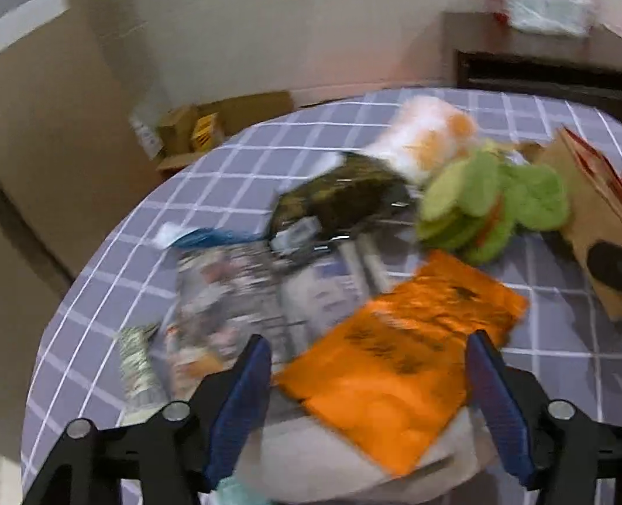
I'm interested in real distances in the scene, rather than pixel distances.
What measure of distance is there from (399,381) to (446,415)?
2.0cm

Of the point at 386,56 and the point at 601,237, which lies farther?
the point at 386,56

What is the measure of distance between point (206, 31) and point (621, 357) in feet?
4.204

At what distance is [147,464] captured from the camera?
0.058m

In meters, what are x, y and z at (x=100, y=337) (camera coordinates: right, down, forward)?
(-0.140, 0.055, 0.203)

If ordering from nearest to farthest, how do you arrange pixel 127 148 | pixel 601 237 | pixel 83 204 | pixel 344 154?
1. pixel 601 237
2. pixel 344 154
3. pixel 83 204
4. pixel 127 148

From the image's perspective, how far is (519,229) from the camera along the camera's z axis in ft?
0.601

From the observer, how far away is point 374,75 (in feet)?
3.342

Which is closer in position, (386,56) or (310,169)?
(310,169)

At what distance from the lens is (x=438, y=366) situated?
4.75 inches

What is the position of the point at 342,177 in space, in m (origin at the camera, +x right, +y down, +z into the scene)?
(0.015, -0.037, 0.177)

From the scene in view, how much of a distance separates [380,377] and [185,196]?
0.224 m

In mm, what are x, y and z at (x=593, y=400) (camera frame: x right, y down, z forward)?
(121, 67, 112)

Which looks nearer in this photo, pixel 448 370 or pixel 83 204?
pixel 448 370

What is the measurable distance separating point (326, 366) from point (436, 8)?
1.047m

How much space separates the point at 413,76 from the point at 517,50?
49.0 centimetres

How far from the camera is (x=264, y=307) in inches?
5.96

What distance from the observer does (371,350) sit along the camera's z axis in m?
0.128

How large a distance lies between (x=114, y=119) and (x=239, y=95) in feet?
1.605

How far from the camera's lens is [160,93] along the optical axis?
1.212m

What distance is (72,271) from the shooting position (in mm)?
703

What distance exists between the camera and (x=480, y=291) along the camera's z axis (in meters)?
0.150

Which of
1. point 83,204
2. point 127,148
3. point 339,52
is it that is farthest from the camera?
point 339,52
